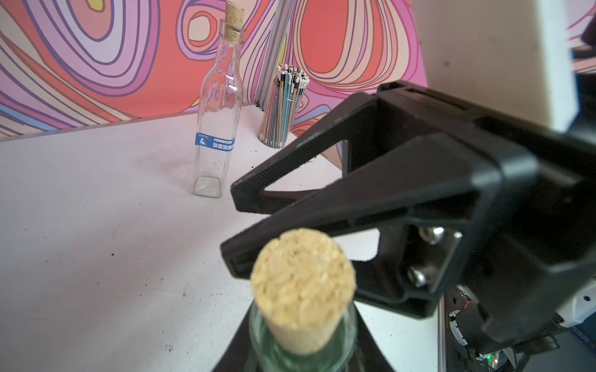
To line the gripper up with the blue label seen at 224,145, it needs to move 11.4 centimetres to the left.
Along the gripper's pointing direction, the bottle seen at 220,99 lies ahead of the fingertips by 23.6 centimetres.
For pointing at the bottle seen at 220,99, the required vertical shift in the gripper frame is up.
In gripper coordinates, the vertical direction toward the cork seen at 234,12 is up.
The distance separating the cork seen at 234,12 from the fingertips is 28.6 centimetres.
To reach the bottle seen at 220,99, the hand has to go left.
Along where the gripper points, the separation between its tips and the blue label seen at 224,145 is 24.5 centimetres.
